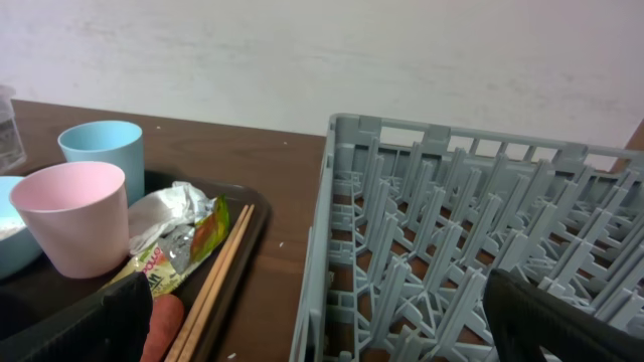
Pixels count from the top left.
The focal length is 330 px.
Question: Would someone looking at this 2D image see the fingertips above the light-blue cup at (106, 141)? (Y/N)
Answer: N.

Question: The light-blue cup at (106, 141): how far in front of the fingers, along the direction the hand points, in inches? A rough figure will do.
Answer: Around 11in.

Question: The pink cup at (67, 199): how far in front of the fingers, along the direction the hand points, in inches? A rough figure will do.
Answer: Around 7in.

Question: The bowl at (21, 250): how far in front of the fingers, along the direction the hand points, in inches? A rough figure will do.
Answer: Around 6in.

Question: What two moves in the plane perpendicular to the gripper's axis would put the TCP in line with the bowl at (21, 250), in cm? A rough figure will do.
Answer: Left by 26cm / down by 10cm.

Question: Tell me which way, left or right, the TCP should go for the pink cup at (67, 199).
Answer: Left.

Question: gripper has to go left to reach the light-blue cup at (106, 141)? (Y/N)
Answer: Y.

